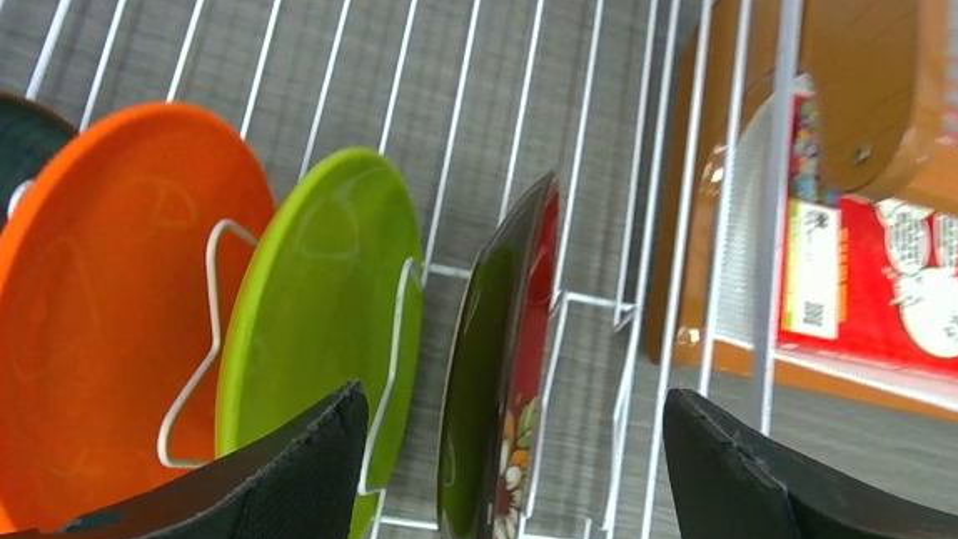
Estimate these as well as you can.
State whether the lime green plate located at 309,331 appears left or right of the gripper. left
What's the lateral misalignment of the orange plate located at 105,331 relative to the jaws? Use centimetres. left by 11.8
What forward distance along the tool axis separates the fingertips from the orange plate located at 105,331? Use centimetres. 3.5
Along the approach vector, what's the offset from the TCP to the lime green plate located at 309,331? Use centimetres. 4.2
